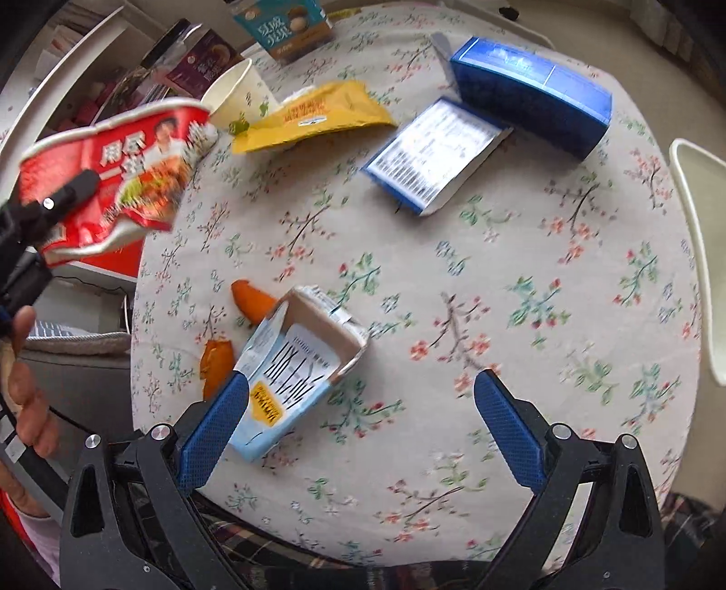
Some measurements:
lens-to-pixel (x=579, y=171) distance: 13.6 centimetres
lens-to-pixel (x=203, y=494) distance: 20.3 centimetres
lens-to-pixel (x=417, y=367) distance: 15.8 centimetres
lens-to-pixel (x=417, y=444) distance: 14.8 centimetres
lens-to-pixel (x=369, y=154) distance: 19.8 centimetres
lens-to-pixel (x=329, y=346) distance: 14.3 centimetres
